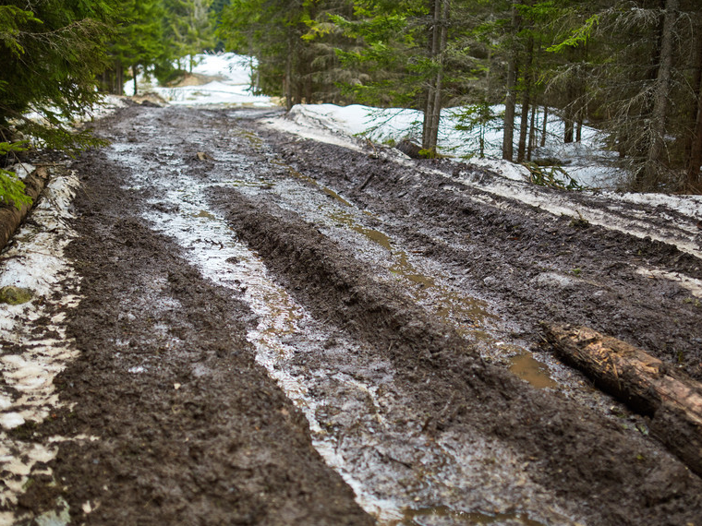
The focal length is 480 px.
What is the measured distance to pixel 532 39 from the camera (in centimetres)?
1219

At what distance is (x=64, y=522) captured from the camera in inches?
105

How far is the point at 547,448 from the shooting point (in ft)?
10.2

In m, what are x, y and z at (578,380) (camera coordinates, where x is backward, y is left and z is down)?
(-3.80, -1.87, 0.97)

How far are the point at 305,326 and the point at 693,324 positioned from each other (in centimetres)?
364

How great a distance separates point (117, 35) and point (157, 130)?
354 inches

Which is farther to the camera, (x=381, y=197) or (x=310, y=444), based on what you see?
(x=381, y=197)

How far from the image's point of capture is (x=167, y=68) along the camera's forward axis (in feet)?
120

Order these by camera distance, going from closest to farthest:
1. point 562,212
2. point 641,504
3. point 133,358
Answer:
1. point 641,504
2. point 133,358
3. point 562,212

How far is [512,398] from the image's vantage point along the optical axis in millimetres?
3543

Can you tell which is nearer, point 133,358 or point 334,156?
point 133,358

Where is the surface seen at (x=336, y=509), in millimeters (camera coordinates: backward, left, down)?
(-2660, 75, 1377)

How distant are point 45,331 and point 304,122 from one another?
14536mm

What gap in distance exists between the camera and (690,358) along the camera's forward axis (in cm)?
383

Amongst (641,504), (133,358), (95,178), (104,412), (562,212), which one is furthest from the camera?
(95,178)

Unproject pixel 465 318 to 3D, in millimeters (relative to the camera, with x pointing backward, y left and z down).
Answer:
(-4744, -1151, 562)

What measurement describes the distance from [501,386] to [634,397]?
0.96 meters

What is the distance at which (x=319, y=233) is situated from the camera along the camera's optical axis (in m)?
6.84

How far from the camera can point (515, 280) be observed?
5.48 metres

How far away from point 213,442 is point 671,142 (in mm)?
11134

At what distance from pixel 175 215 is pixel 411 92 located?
30.4ft

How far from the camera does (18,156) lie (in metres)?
8.51

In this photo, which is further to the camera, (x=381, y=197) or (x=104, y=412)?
(x=381, y=197)
